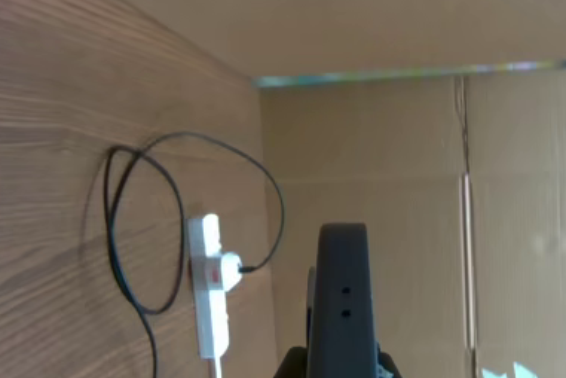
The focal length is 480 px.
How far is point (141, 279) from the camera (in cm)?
54.9
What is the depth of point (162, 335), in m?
0.59
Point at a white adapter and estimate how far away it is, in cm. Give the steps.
Pixel: (216, 267)
Edge pixels: (210, 214), (225, 352)
Size in pixels = sqrt((225 - 210)^2 + (352 - 214)^2) = 139 px
Physical size: about 20.8 cm
Depth = focal length * physical size / size in pixels = 480 * 20.8 / 139 = 71.8 cm
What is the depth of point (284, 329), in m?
1.08
